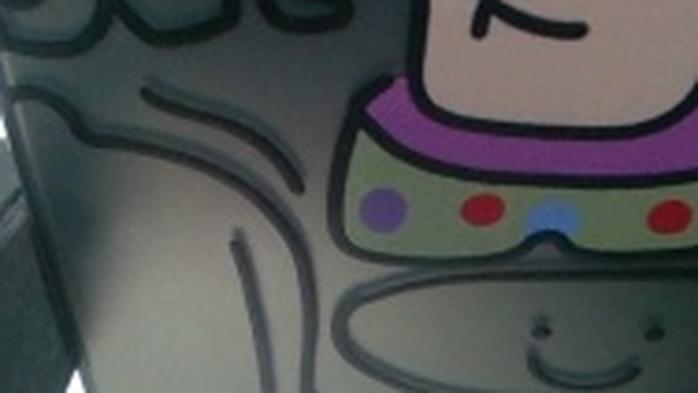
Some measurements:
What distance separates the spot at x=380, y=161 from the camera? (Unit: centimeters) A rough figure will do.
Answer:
6
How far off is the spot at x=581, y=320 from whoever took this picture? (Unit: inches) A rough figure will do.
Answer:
3
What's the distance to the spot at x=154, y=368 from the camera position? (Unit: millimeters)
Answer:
80
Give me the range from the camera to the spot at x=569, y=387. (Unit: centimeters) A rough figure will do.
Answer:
8
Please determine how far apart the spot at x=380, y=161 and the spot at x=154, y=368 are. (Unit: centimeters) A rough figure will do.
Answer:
3
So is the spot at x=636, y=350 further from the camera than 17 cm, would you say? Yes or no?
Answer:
No.
